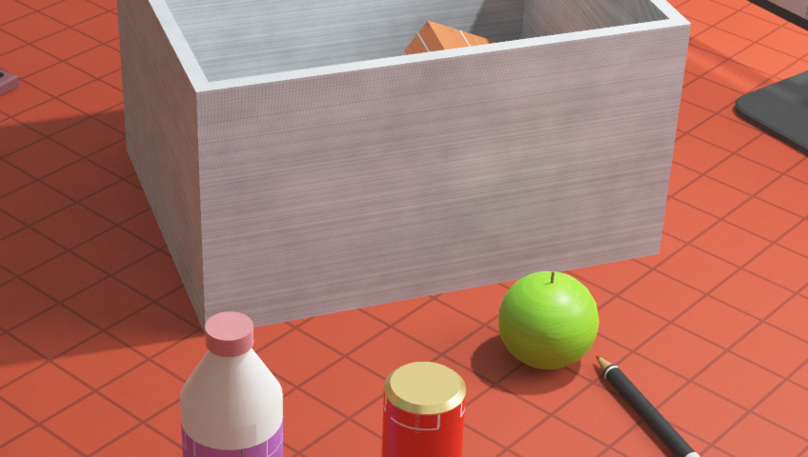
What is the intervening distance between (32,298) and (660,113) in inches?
20.93

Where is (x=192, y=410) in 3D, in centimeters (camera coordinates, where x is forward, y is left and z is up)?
(107.5, 13.3, -11.5)

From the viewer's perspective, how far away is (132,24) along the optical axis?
1444 mm

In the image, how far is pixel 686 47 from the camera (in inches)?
53.65

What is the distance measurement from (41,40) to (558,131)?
0.65 m

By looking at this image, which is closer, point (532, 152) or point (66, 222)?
point (532, 152)

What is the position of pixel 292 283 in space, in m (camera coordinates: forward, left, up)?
(1.355, 0.088, -0.043)

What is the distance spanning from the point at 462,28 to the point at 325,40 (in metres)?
0.14

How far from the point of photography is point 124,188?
1532mm

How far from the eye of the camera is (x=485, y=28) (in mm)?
1636

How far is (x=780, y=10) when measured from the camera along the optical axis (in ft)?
5.57

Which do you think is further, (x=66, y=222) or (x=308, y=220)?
(x=66, y=222)

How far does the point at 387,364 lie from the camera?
1332 mm

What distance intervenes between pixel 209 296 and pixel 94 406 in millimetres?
126

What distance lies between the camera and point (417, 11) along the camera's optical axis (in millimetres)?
1601

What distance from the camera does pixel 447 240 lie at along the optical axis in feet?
4.54

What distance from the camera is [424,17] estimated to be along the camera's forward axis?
1.61m

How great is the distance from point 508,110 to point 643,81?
4.60 inches

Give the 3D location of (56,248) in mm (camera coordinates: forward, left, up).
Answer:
(1450, 294, -17)

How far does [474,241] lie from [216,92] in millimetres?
271

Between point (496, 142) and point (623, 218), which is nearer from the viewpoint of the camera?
point (496, 142)
